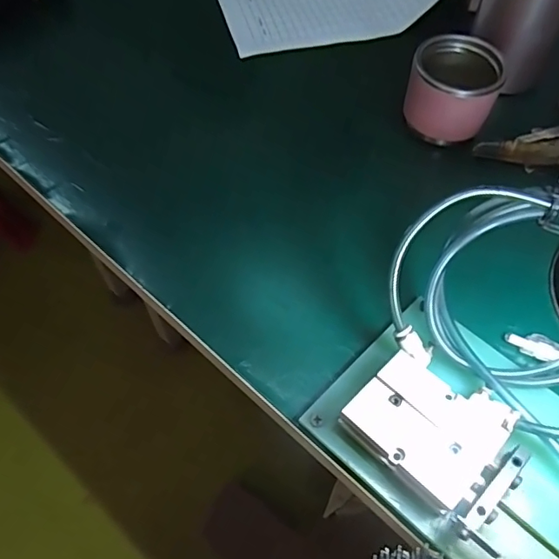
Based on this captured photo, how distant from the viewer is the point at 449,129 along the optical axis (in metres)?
0.413

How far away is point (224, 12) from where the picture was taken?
51.9 cm

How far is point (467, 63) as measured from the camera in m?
0.415

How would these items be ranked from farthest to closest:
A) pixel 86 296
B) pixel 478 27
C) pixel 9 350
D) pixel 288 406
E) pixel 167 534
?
pixel 86 296 > pixel 9 350 > pixel 167 534 > pixel 478 27 > pixel 288 406

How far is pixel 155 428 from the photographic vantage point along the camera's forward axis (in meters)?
0.934

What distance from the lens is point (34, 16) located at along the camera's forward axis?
1.695ft

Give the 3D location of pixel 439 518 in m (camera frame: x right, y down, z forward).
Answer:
(0.085, 0.127, 0.257)

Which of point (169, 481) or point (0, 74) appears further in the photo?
point (169, 481)

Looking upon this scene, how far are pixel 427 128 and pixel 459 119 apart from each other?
2.7 cm

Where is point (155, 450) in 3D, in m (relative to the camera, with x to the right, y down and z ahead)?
(-0.233, 0.324, 0.929)

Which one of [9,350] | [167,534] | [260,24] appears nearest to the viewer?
[260,24]

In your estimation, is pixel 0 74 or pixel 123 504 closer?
pixel 0 74

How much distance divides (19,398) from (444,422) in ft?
4.643

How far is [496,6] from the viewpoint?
43.0cm

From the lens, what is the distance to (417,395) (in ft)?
0.917

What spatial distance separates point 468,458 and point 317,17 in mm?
441

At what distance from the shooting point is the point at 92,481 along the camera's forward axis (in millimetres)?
942

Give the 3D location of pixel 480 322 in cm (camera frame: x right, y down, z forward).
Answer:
(12.4, 2.8, 31.1)

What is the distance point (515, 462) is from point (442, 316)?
0.300 ft

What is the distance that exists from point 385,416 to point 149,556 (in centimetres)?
82.9

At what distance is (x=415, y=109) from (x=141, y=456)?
0.782 meters

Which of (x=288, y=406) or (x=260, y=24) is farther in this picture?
(x=260, y=24)

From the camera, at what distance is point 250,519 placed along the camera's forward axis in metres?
0.909
